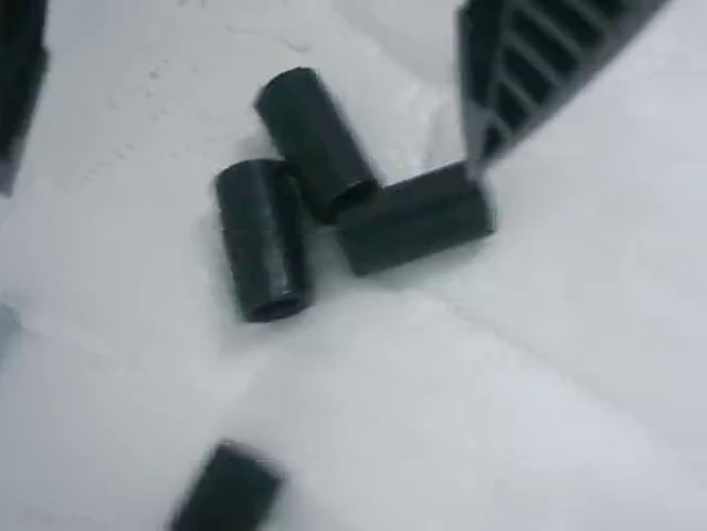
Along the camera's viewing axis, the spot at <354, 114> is 21.6 centimeters out.
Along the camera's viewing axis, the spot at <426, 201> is 18.6 centimeters out.
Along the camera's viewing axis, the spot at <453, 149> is 21.4 centimeters out.
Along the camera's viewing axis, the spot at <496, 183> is 20.3 centimeters out.
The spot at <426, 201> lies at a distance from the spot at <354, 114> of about 5.7 centimeters.
